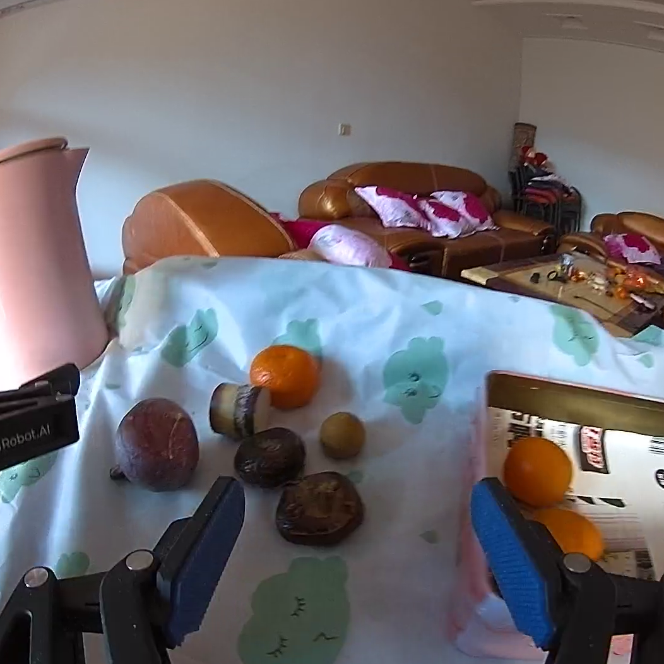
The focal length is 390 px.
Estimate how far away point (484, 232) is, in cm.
270.3
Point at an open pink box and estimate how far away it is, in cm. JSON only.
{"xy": [604, 388], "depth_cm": 21.3}
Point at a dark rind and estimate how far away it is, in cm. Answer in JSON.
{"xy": [238, 410], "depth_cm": 21.7}
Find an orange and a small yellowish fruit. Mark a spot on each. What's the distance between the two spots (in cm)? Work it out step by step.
Orange: at (285, 375), depth ≈ 24.7 cm
Small yellowish fruit: at (343, 435), depth ≈ 21.7 cm
Gap across the image ≈ 5.1 cm
Depth gap = 24.7 - 21.7 = 3.0 cm
Total distance = √(gap across the image² + depth gap²) = √(5.1² + 3.0²) = 5.9 cm
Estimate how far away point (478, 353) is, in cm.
26.0
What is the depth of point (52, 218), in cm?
23.4
